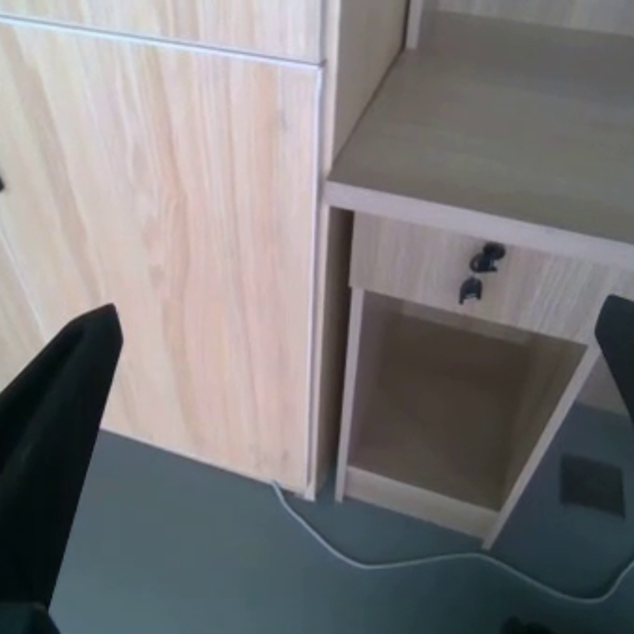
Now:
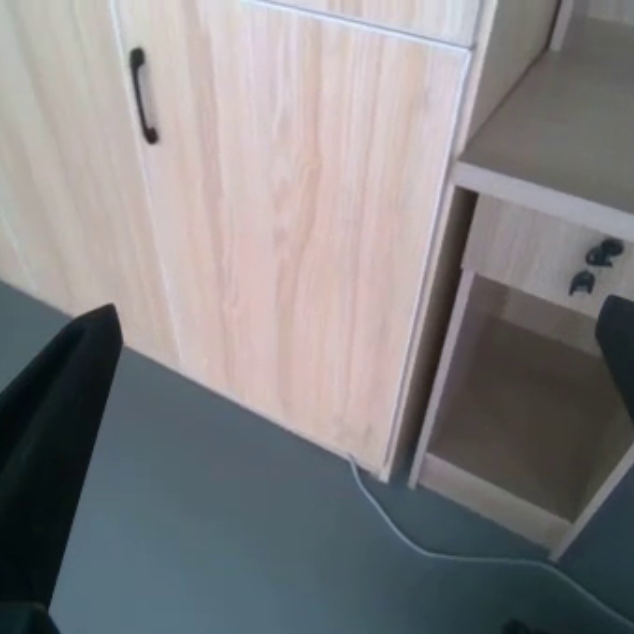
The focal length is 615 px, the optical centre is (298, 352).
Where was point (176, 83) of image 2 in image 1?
[11, 124]
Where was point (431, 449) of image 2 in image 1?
[351, 462]
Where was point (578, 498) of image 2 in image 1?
[501, 486]
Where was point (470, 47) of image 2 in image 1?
[319, 64]
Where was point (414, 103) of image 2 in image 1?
[271, 126]
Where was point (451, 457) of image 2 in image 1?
[373, 467]
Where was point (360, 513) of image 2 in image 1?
[290, 538]
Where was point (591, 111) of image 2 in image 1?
[455, 110]
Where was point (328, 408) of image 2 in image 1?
[240, 439]
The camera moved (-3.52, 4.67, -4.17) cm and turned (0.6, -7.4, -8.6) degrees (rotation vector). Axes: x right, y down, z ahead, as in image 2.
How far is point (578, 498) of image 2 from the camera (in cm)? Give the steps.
Same point in image 1: (501, 486)
Lens distortion: small
With the camera's turn undone = (501, 486) rotated by (-0.6, 7.4, 8.6) degrees = (569, 536)
Disparity in y = 536 − 498 = 38 px
Pixels from centre = 536 − 352 = 184 px
Depth = (focal length × move down − pixels from centre × move ahead) / disparity = (615 × 4.67 − 184 × (-4.17)) / 38 = (2872.05 − (-767.28)) / 38 = 3639.33 / 38 = 95.8 cm
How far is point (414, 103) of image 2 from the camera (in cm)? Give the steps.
Same point in image 1: (271, 126)
Lens distortion: small
With the camera's turn undone = (271, 126) rotated by (-0.6, 7.4, 8.6) degrees = (384, 136)
Disparity in y = 136 − 103 = 33 px
Pixels from centre = 136 − 352 = -216 px
Depth = (focal length × move down − pixels from centre × move ahead) / disparity = (615 × 4.67 − (-216) × (-4.17)) / 33 = (2872.05 − 900.72) / 33 = 1971.33 / 33 = 59.7 cm
